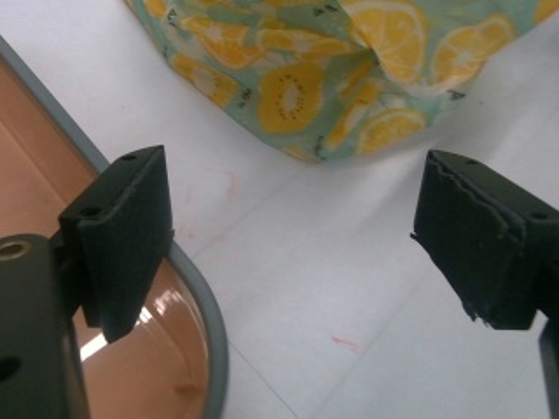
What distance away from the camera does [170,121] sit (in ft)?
0.752

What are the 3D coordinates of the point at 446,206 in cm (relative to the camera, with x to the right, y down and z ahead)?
(4.3, -0.1, 9.8)

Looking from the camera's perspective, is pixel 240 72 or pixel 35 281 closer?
pixel 35 281

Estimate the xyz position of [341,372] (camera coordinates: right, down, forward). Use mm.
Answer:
(29, 77, 178)

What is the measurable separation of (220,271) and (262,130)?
9.0 cm

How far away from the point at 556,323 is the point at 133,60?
0.851 feet

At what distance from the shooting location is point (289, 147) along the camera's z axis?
9.06 inches

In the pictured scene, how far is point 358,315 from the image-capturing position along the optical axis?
194 millimetres

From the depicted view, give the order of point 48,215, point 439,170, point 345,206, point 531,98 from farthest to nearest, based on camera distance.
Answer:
point 531,98 → point 345,206 → point 48,215 → point 439,170

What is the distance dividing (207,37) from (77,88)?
3.49 inches

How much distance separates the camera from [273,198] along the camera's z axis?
0.713 ft

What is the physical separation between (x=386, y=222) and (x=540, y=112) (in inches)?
7.17

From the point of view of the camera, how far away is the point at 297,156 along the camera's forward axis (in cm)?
23.2

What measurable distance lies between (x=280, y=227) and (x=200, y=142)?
72 millimetres

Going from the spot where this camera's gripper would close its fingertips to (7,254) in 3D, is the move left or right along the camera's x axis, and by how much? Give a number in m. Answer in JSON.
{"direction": "left", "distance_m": 0.055}

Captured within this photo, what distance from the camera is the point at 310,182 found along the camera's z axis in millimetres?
227

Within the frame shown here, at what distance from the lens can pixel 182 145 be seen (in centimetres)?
22.2

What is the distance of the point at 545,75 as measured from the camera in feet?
1.074

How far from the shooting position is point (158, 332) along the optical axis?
170mm

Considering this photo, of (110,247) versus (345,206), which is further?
(345,206)

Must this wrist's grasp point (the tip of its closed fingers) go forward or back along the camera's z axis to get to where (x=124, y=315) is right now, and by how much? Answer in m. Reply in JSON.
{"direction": "back", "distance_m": 0.024}

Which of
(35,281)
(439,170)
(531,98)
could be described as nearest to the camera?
(35,281)

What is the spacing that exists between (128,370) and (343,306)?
105 mm

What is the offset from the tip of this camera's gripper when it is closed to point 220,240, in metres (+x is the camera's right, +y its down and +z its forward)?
(-0.033, 0.021, 0.091)

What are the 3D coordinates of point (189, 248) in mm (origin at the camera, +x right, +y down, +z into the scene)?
(-46, 20, 193)

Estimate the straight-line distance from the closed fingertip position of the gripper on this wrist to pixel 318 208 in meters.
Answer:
0.114
